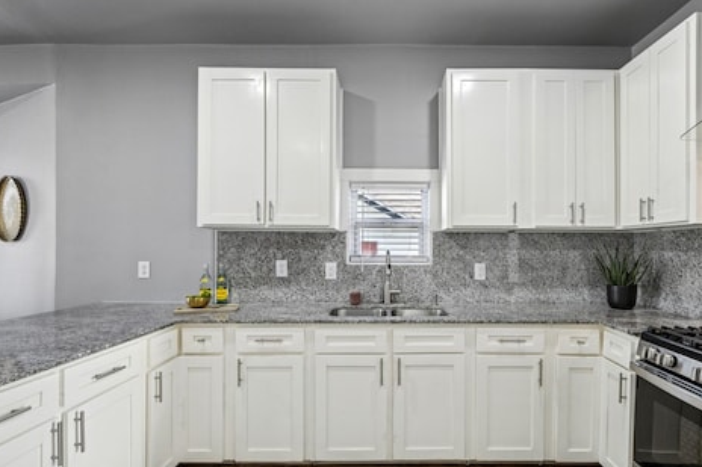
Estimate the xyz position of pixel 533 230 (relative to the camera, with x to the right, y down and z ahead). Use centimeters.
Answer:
(116, -2, 332)

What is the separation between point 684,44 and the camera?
2.38 metres

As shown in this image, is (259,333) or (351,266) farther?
(351,266)

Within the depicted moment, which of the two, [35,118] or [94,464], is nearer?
[94,464]

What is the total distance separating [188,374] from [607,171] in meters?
2.69

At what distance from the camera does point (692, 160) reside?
2.34m

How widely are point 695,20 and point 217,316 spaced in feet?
9.15

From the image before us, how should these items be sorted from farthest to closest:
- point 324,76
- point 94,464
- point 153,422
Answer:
point 324,76
point 153,422
point 94,464

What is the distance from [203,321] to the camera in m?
3.02

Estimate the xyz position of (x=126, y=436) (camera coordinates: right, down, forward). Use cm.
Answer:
(-98, 89, 242)

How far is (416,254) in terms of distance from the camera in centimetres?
361

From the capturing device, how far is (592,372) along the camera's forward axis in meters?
2.84

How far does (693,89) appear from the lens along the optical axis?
234 centimetres

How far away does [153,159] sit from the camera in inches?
147

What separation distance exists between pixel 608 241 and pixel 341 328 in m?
1.91

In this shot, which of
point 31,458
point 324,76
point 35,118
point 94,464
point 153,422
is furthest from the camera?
point 35,118

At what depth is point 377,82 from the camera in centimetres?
363

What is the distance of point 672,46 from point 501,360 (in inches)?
71.0

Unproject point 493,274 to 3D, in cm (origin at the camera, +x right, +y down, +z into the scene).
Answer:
(96, 27, 352)

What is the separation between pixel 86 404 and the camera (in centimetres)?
211

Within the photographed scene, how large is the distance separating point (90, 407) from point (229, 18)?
7.46 feet

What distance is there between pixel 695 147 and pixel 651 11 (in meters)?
1.14
